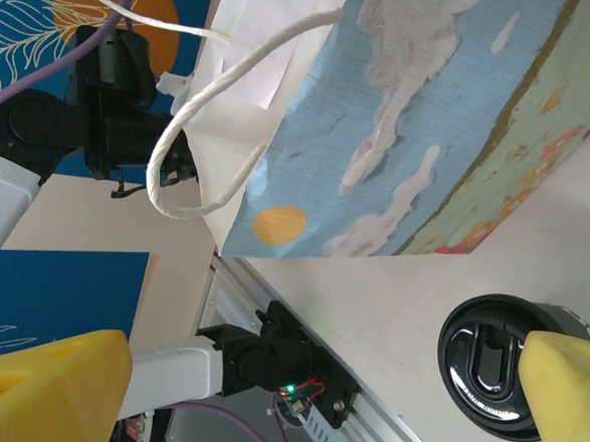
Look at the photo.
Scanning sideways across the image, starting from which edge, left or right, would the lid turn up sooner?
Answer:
right
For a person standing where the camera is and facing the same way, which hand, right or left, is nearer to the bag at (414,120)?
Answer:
right
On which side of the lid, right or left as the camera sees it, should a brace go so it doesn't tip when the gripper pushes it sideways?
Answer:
right
